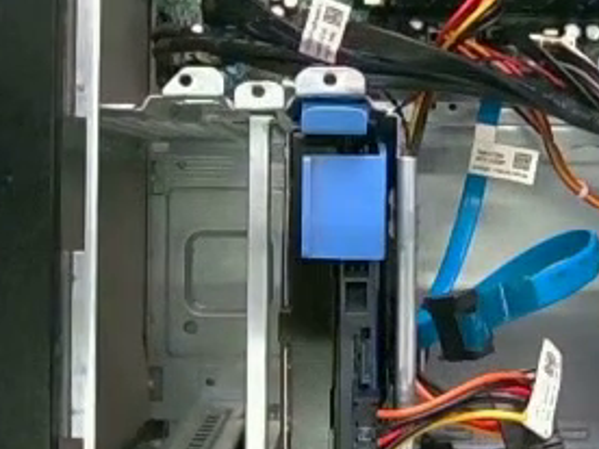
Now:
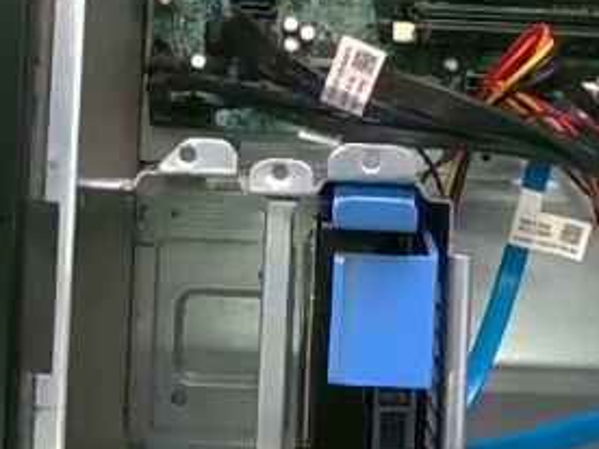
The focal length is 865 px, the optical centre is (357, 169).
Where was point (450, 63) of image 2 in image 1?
[415, 23]
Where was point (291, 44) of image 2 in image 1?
[277, 11]
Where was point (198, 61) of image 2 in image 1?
[197, 29]
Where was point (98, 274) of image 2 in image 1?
[117, 210]
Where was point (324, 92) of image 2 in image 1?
[302, 44]
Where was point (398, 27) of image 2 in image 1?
out of view
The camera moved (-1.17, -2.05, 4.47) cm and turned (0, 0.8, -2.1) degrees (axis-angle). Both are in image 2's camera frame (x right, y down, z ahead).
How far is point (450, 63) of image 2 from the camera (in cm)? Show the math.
Match in image 1: (415, 23)
Lens distortion: small
Corrected for the turn = (415, 23) rotated by (0, -0.8, 2.1) degrees = (408, 25)
Shift in x = 408 − 450 = -42 px
Pixels from centre = 408 − 357 = 51 px
Depth = (focal length × move right − pixels from centre × move ahead) / shift = (865 × (-1.17) − 51 × 4.47) / (-42) = (-1012.05 − 227.97) / (-42) = -1240.02 / (-42) = 29.5 cm
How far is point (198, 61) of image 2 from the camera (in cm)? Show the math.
Match in image 1: (197, 29)
Lens distortion: small
Corrected for the turn = (197, 29) rotated by (0, -0.8, 2.1) degrees = (190, 23)
Shift in y = 23 − 61 = -38 px
Pixels from centre = 23 − 169 = -146 px
Depth = (focal length × move down − pixels from centre × move ahead) / shift = (865 × (-2.05) − (-146) × 4.47) / (-38) = (-1773.25 − (-652.62)) / (-38) = -1120.63 / (-38) = 29.5 cm
